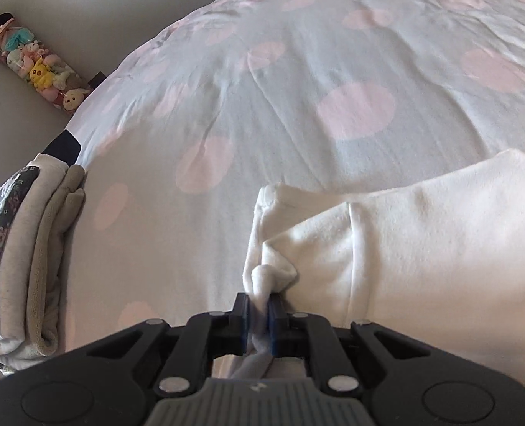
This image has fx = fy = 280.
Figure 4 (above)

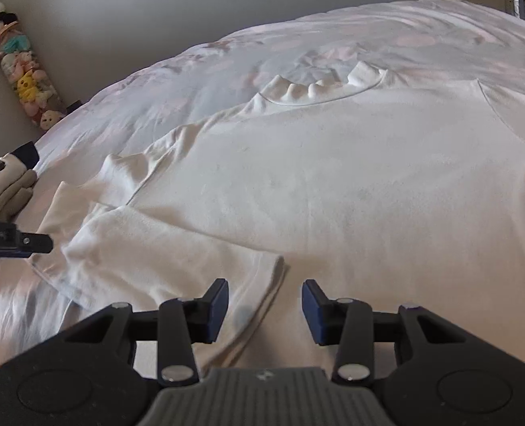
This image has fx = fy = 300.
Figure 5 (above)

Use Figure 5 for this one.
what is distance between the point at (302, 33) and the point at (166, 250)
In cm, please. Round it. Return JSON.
{"estimate_cm": 63}
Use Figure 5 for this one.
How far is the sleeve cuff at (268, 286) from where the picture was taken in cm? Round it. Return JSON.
{"estimate_cm": 19}
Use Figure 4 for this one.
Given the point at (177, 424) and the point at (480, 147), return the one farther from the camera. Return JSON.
{"estimate": "point at (480, 147)"}
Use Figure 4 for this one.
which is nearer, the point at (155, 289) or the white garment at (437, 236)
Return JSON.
{"estimate": "white garment at (437, 236)"}
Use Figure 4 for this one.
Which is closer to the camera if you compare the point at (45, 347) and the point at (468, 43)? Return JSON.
{"estimate": "point at (468, 43)"}
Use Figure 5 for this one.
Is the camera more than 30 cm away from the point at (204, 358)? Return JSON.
{"estimate": false}
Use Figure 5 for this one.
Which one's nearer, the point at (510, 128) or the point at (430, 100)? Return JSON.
{"estimate": "point at (510, 128)"}
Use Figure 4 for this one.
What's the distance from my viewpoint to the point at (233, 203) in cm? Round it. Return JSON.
{"estimate_cm": 24}
